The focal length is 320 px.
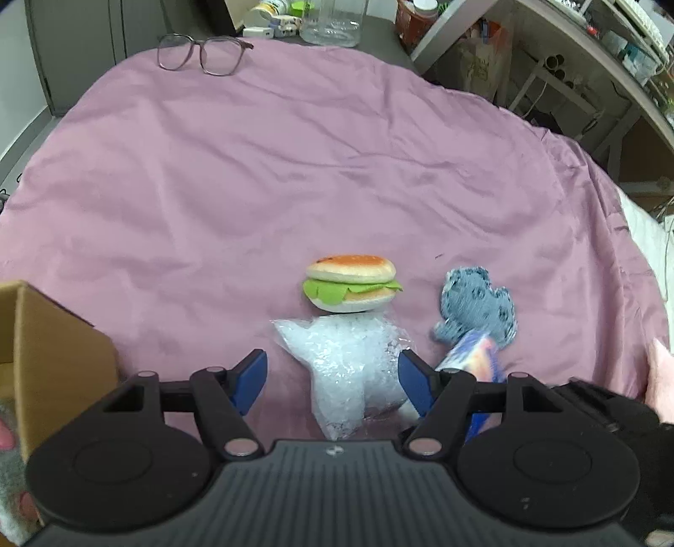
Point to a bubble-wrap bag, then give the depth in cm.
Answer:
(346, 361), 16.0 cm

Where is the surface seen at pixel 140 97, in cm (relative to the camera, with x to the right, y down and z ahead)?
(-20.9, -19.8, 25.0)

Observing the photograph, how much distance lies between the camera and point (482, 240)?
0.251 metres

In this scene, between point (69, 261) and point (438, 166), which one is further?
point (438, 166)

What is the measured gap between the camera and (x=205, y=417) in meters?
0.069

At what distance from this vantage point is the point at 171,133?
0.778 ft

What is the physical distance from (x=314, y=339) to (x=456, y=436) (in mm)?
109

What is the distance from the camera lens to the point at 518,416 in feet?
0.210

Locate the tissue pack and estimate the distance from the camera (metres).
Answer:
[471,357], 0.153 metres

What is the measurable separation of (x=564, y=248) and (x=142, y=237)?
0.399m

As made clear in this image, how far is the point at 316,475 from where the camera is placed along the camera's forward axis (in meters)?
0.052

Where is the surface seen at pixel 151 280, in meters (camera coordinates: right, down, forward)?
(-0.121, 0.000, 0.183)

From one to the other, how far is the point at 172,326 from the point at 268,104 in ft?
0.764

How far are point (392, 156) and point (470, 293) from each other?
154 millimetres

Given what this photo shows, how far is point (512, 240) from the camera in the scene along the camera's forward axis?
0.258m

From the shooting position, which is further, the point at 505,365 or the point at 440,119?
the point at 440,119

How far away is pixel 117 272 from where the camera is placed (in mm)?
179

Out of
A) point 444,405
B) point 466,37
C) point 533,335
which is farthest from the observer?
point 466,37

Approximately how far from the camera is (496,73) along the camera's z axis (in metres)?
0.590
